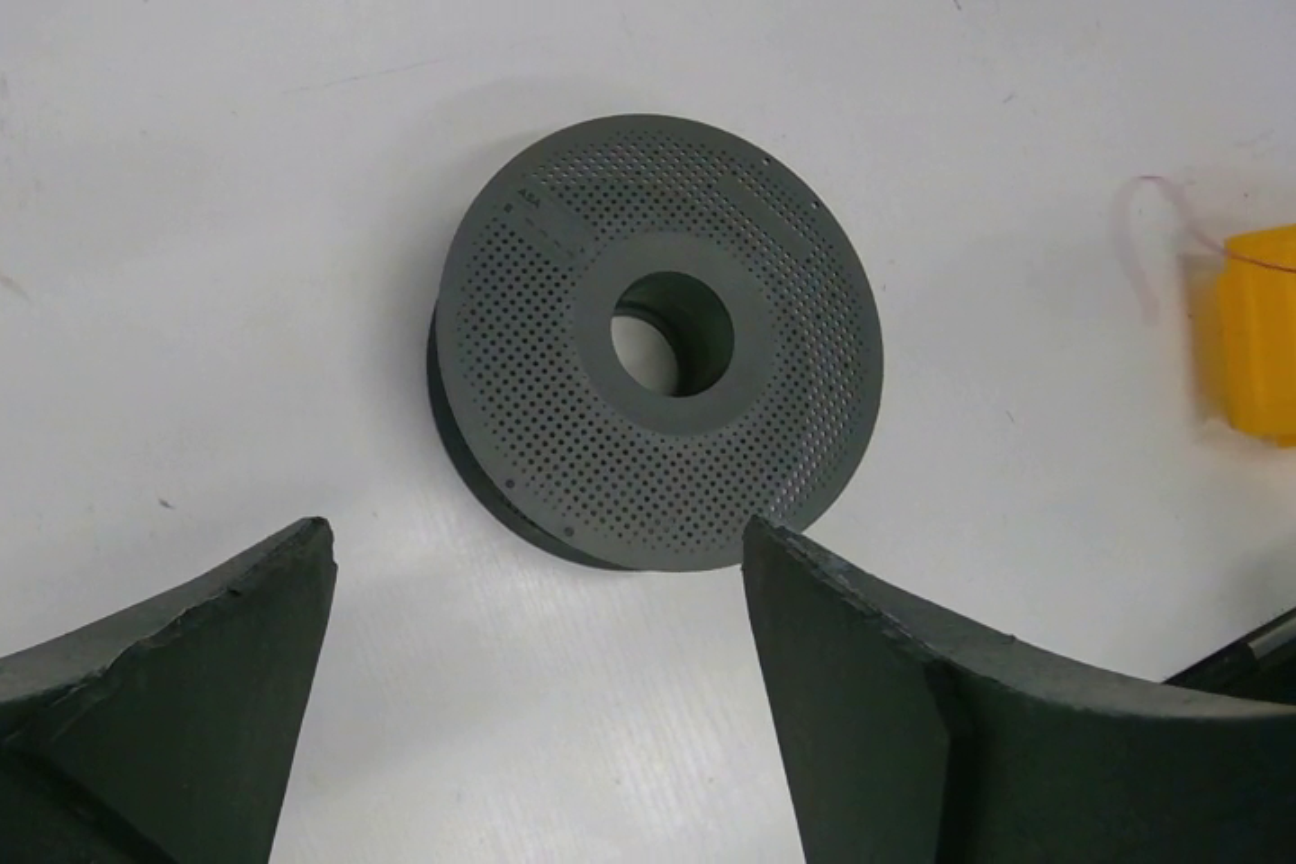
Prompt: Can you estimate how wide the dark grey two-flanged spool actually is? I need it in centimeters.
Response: 19.8 cm.

